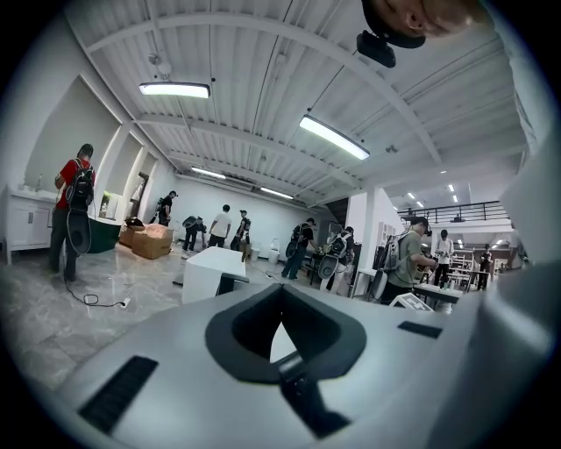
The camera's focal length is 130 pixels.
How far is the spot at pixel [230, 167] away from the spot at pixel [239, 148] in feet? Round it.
My estimate is 3 feet.
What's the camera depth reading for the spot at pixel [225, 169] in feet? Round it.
Around 12 feet.
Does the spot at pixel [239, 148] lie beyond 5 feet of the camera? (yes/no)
yes
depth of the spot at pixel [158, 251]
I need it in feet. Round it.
7 feet.
